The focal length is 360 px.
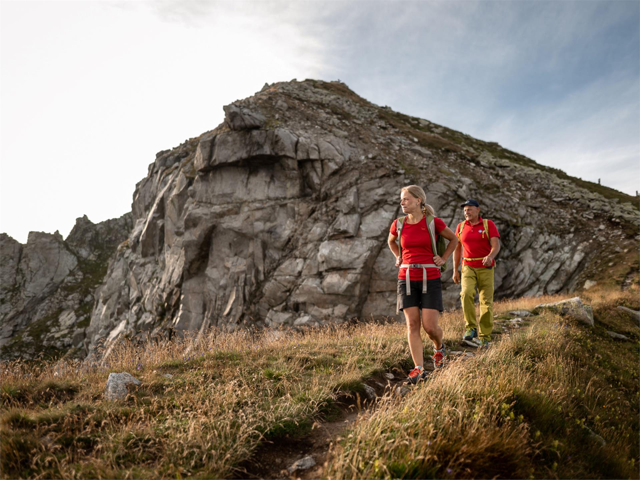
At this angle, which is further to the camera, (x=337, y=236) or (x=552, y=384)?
(x=337, y=236)

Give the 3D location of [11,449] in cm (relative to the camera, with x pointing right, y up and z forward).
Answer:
(-280, -189, 327)

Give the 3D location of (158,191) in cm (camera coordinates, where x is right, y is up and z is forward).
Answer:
(-1655, 493, 3691)

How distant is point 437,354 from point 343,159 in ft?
73.0

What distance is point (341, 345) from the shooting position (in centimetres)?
781

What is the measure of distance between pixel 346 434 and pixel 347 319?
1944 cm

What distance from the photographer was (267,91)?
33.9 metres

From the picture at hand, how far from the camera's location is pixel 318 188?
2669 cm

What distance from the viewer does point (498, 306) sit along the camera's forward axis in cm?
1428

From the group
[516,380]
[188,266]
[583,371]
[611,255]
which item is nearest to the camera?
[516,380]

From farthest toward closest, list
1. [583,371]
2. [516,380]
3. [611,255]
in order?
[611,255], [583,371], [516,380]

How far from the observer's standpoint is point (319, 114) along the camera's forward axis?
3133 cm

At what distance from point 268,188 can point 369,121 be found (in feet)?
39.7

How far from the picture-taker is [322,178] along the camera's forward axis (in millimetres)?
26703

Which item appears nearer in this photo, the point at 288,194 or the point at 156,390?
the point at 156,390

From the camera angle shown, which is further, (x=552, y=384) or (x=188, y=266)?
(x=188, y=266)

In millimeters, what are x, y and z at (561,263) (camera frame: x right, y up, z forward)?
(15870, -1544, 23719)

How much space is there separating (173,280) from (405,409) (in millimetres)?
27715

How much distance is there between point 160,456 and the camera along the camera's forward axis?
3330mm

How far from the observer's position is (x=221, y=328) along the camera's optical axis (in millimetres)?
24297

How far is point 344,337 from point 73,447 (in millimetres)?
5980

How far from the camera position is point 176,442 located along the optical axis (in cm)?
333

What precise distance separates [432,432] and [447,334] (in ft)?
21.1
